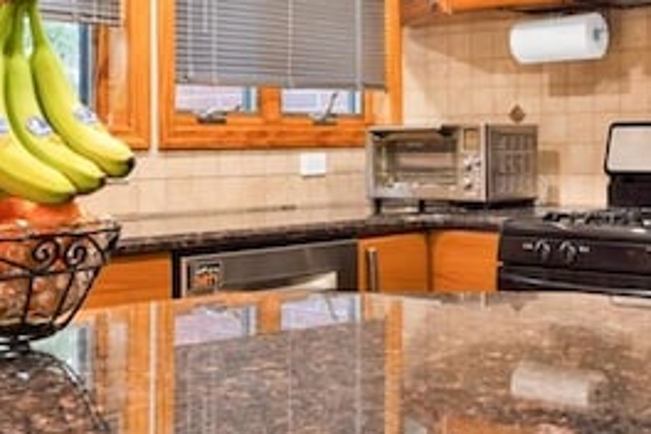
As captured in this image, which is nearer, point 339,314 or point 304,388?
point 304,388

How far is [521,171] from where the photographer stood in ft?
12.8

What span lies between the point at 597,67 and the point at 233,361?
3.09 metres

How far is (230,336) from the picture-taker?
47.2 inches

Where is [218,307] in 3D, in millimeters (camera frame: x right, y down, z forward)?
(-125, 106, 1457)

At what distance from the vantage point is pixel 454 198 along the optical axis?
3764 mm

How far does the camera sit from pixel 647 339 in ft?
3.73

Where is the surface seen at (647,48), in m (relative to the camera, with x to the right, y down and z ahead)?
(1.01, -0.53, 3.80)

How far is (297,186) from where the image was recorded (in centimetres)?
415

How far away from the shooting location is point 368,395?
89 centimetres

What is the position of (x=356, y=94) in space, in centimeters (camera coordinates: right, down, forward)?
(11, -44, 445)

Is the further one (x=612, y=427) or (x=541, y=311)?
(x=541, y=311)

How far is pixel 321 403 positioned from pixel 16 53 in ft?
1.68

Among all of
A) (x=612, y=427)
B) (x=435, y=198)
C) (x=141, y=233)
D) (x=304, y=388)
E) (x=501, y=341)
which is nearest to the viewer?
(x=612, y=427)

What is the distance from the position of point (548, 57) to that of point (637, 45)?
0.29 m

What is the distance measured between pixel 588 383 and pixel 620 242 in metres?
2.24

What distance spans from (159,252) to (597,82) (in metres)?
1.71

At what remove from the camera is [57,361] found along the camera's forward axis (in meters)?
1.05

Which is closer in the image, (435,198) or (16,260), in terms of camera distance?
(16,260)

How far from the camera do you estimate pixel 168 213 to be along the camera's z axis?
148 inches

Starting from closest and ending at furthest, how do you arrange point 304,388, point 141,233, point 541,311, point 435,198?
point 304,388 → point 541,311 → point 141,233 → point 435,198

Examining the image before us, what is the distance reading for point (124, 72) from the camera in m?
3.68

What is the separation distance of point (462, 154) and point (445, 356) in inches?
107
